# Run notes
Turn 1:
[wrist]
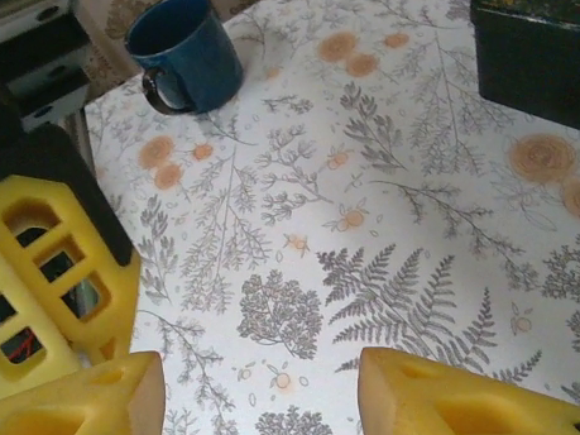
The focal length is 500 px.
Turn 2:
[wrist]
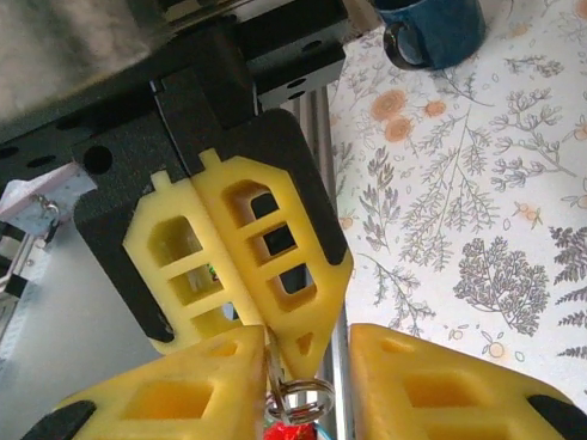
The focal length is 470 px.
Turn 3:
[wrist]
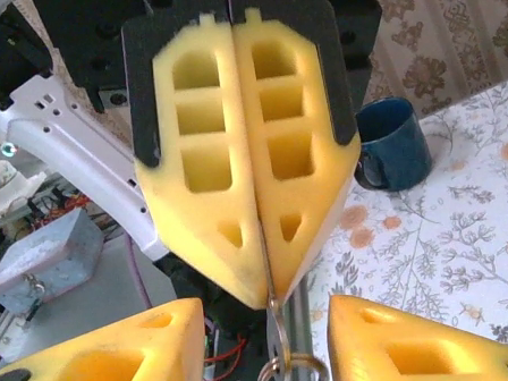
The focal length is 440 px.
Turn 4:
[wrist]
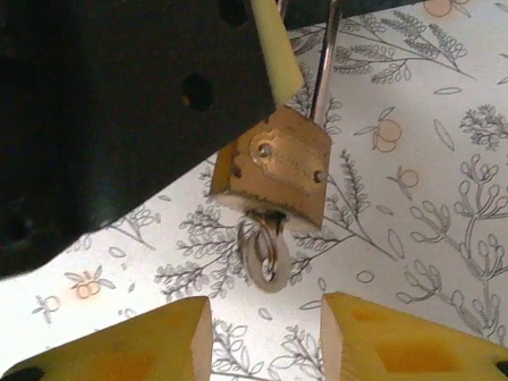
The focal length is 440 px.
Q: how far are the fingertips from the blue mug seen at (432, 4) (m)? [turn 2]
0.369 m

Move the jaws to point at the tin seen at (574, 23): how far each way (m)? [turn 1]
0.179 m to the right, then 0.038 m up

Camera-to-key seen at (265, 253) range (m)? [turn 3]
0.092 m

